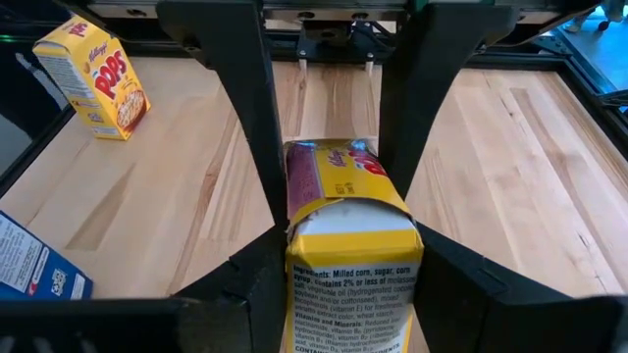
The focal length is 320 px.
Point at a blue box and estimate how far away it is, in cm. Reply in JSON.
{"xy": [40, 276], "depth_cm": 22.1}
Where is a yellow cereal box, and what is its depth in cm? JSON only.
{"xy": [81, 55], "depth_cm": 32.8}
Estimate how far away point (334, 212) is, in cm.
8.6
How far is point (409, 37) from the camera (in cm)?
10.9
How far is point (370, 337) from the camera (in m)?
0.090
